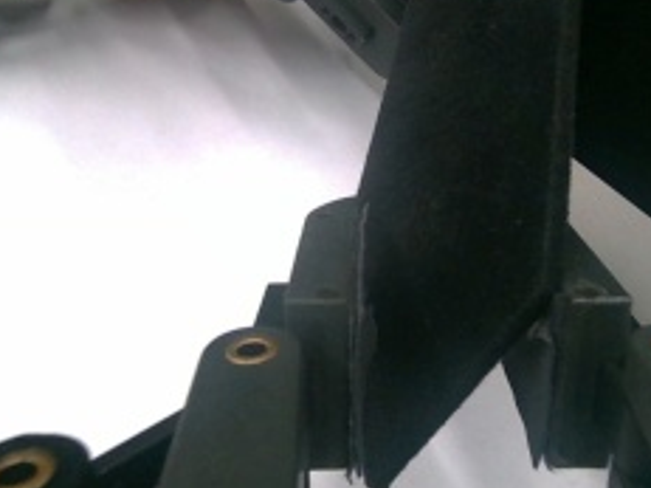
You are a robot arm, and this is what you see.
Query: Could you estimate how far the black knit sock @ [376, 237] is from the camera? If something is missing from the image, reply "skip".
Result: skip
